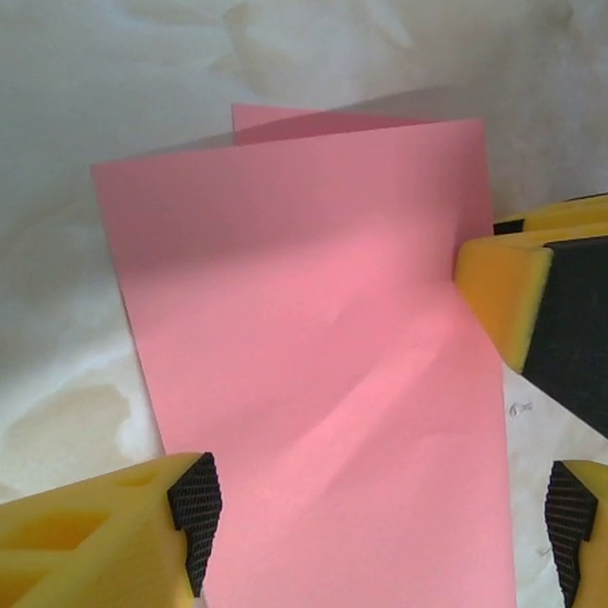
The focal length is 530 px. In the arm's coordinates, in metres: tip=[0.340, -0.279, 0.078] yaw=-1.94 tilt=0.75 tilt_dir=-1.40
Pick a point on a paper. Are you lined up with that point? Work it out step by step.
Paper: pixel (315, 353)
Where the gripper would land if lowered straight down: (241, 398)
Error right in the image ≈ 0.022 m
Error up in the image ≈ 0.011 m
Image right, in the arm's axes = (cos(yaw), sin(yaw)) = (cos(-1.94), sin(-1.94)) = (-0.361, -0.933)
Image up, in the arm's axes = (-sin(yaw), cos(yaw)) = (0.933, -0.361)
Move = error right × image right + error up × image up = 0.022 × (-0.361, -0.933) + 0.011 × (0.933, -0.361) = (0.002, -0.024) m
Goal = tip + move = (0.340, -0.279) + (0.002, -0.024) = (0.342, -0.303) m
Distance to move = √(0.002² + (-0.024)²) = 0.024 m
Lined up (within 0.02 m)? 0.024 ≥ 0.02, so no
